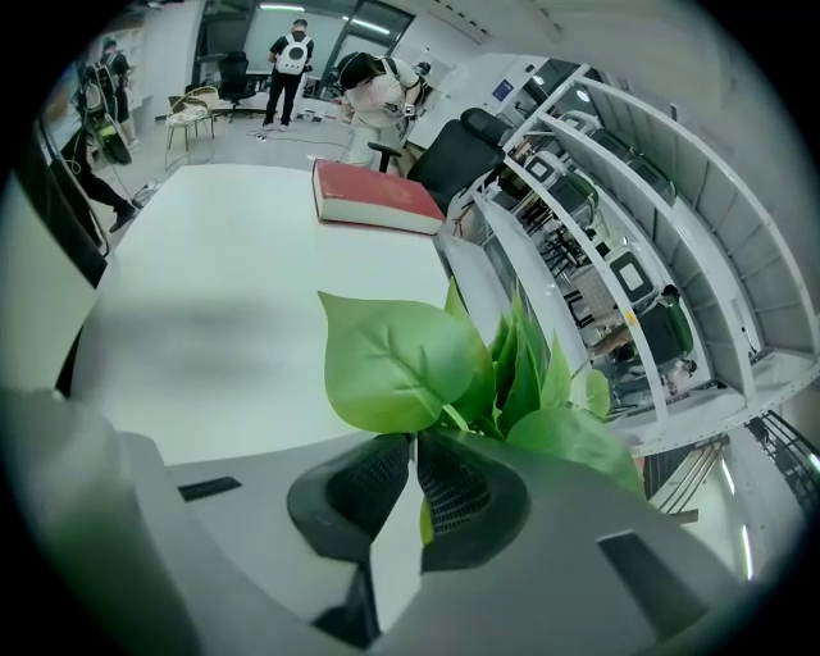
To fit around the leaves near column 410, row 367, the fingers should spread 0.07 m.
